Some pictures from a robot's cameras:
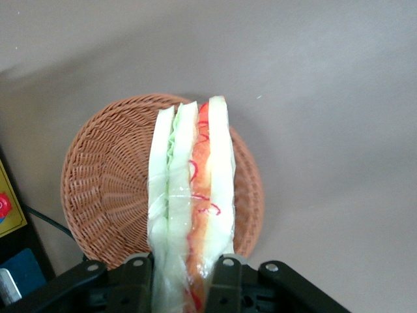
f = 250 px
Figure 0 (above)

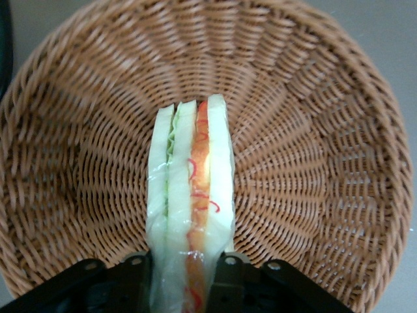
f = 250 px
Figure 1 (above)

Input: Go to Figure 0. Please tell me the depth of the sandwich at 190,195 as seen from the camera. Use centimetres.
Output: 13 centimetres
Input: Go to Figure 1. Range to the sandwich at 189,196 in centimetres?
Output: 13 centimetres
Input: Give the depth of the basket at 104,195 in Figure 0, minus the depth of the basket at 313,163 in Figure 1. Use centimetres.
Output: 19 centimetres
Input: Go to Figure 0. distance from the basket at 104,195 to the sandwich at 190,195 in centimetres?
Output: 32 centimetres
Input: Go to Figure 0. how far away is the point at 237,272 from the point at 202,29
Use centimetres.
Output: 34 centimetres
